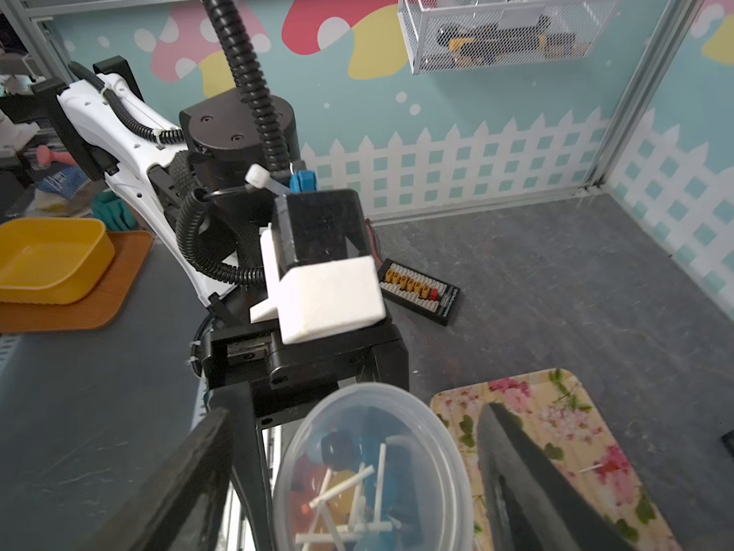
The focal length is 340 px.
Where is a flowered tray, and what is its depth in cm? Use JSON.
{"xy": [550, 404], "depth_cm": 47.0}
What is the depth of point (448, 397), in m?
0.480
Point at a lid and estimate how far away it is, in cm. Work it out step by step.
Position in the image: (373, 472)
Endpoints: (280, 469), (465, 469)
Size in the image = 465 - 280 = 185 px
True size ≈ 5.4 cm
Distance from the camera = focal length × true size / size in the image = 340 × 5.4 / 185 = 9.9 cm
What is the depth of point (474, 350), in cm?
53.1
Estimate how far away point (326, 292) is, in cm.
11.0
